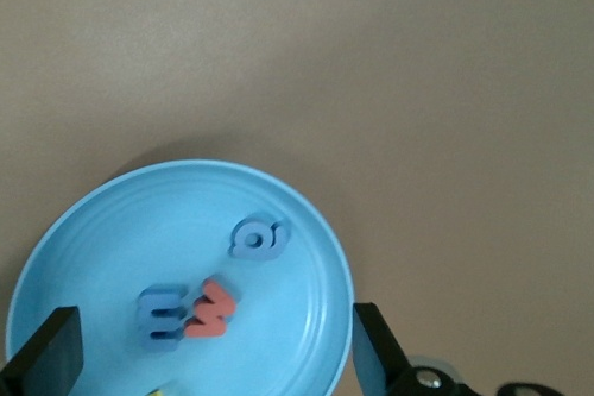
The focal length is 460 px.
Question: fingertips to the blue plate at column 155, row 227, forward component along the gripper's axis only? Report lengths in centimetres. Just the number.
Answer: 11

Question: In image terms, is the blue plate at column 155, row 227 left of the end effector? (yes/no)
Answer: yes

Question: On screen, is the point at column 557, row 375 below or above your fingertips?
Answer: below

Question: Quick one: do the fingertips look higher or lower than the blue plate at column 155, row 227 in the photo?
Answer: lower

